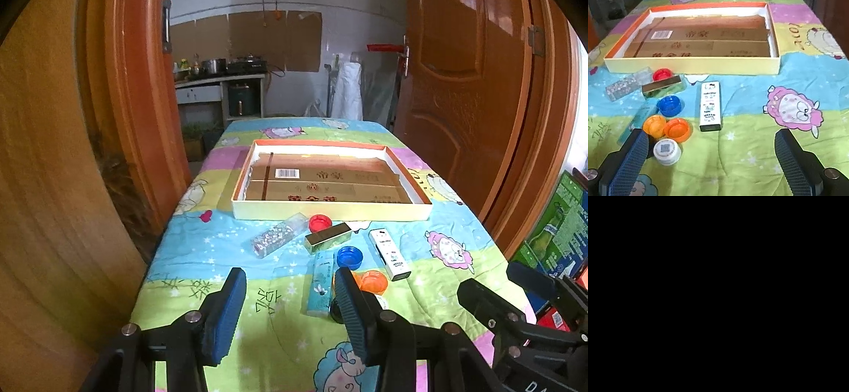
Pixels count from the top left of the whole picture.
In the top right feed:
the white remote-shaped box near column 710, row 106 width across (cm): 2.7
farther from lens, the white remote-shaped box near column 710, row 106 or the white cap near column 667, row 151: white remote-shaped box
